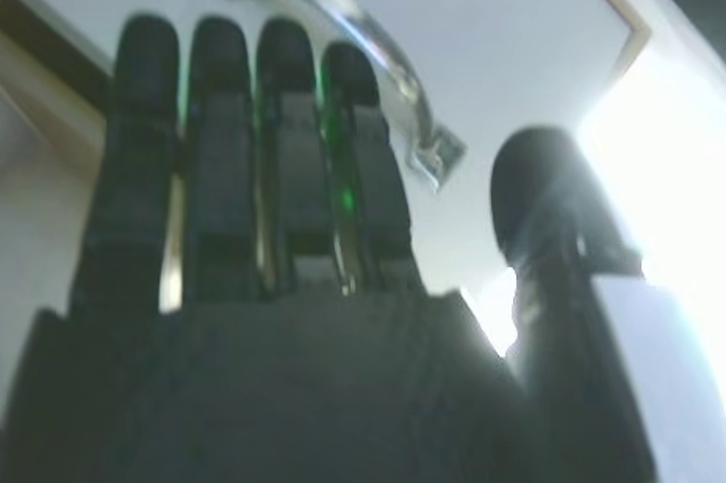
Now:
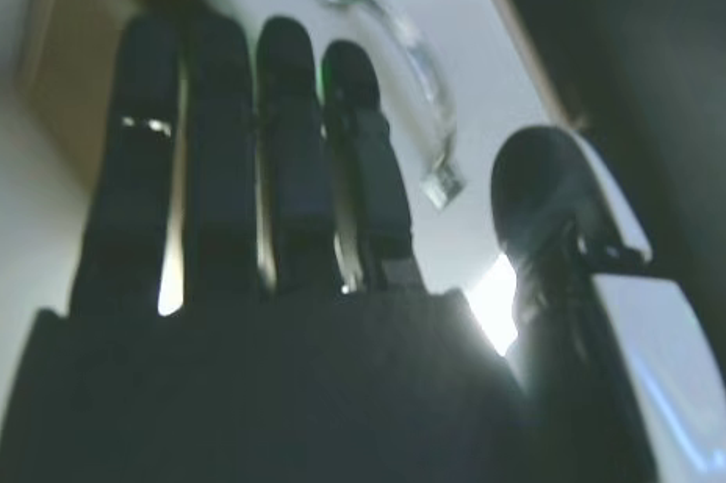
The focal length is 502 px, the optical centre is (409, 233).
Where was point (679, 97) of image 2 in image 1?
out of view
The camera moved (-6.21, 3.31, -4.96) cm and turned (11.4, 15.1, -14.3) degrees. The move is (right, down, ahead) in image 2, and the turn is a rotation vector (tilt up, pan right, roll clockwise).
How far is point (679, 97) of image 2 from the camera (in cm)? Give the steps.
Match in image 1: out of view, so can't triangulate
Depth by eye ≈ 79.0 cm
